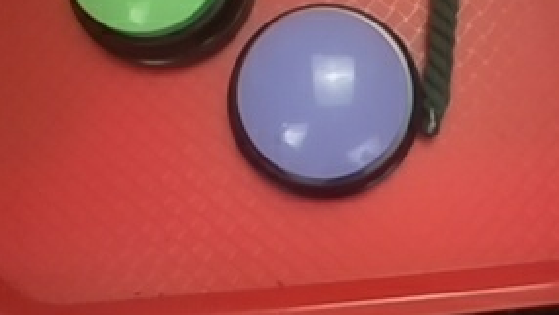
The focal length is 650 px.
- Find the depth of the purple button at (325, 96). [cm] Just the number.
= 27.2
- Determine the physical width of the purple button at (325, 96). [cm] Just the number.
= 7.9
